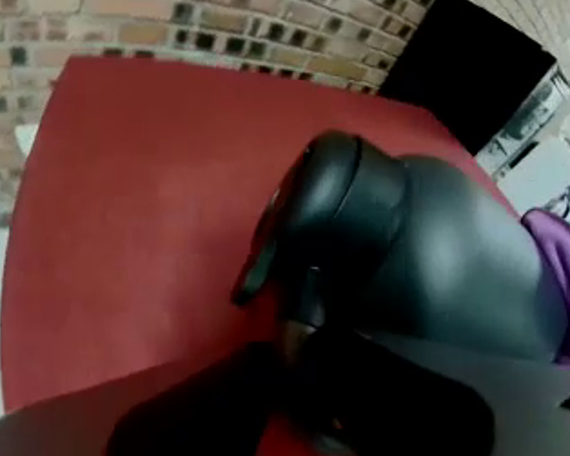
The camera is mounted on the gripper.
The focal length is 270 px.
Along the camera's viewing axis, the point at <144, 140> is 25.0 cm out.
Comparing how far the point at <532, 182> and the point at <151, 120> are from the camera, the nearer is the point at <151, 120>.
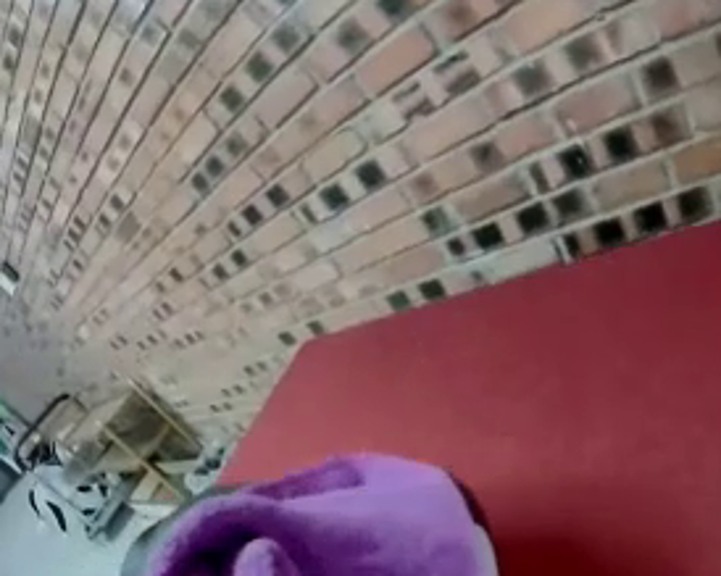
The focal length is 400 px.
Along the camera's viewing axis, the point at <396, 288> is 81.1 cm out.
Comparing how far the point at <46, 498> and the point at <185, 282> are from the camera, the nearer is the point at <185, 282>.
